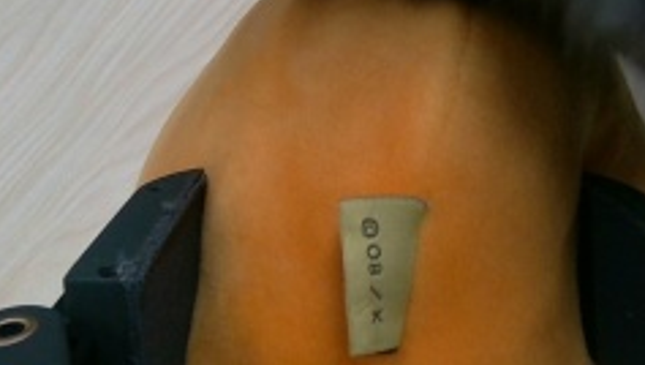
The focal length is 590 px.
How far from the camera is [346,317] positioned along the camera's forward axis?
0.076 metres

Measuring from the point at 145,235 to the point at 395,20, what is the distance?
0.043m

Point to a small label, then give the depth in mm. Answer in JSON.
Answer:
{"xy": [379, 276], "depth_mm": 75}

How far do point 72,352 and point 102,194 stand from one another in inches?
7.08

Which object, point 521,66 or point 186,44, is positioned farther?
point 186,44

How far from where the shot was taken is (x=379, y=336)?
0.075 meters

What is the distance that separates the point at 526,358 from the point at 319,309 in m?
0.028

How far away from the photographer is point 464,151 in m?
0.075

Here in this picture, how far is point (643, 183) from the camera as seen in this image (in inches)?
3.66

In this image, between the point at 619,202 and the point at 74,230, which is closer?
the point at 619,202

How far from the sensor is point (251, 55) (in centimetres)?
8.8

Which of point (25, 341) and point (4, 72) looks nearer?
point (25, 341)

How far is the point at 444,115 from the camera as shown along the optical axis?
0.263ft

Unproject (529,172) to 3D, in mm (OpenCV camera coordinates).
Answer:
(27, -1, 77)

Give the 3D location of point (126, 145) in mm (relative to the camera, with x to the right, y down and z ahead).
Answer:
(-83, -16, 252)

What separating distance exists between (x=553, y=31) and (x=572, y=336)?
0.047 metres

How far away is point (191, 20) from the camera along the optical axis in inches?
12.29

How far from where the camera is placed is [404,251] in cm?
7.4
